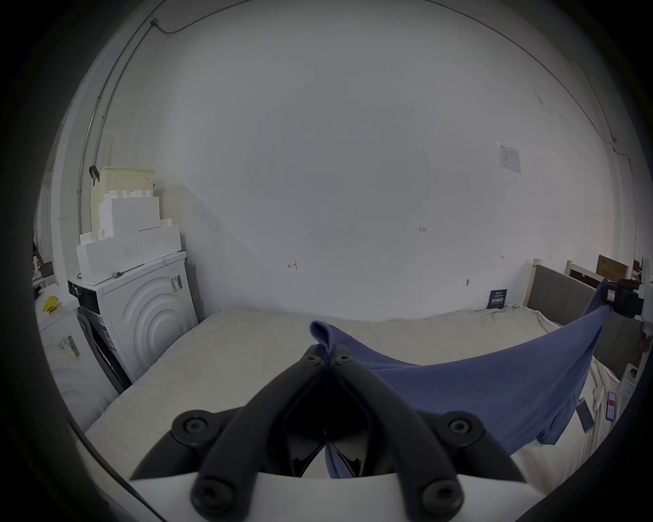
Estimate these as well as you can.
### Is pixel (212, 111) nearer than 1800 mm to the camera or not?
yes

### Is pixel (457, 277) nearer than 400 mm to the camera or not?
no

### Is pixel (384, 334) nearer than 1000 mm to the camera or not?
yes

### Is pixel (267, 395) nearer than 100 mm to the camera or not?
yes

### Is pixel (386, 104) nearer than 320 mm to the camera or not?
no

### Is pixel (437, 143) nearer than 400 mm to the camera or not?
no

